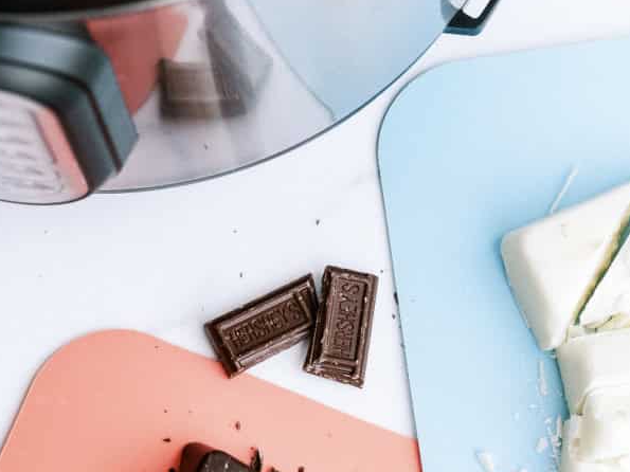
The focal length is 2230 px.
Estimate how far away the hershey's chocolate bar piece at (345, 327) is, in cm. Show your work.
Endpoints: (355, 270), (333, 382)
Physical span ≈ 3.4 cm
Span in pixels = √((355 − 333)² + (382 − 270)²) = 114 px
Distance = focal length × physical span ÷ span in pixels = 2230 × 3.4 ÷ 114 = 66.5 cm
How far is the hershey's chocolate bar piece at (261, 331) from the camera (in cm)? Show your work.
Endpoints: (214, 353), (318, 302)
Physical span ≈ 3.4 cm
Span in pixels = √((318 − 214)² + (353 − 302)²) = 116 px
Distance = focal length × physical span ÷ span in pixels = 2230 × 3.4 ÷ 116 = 65.4 cm
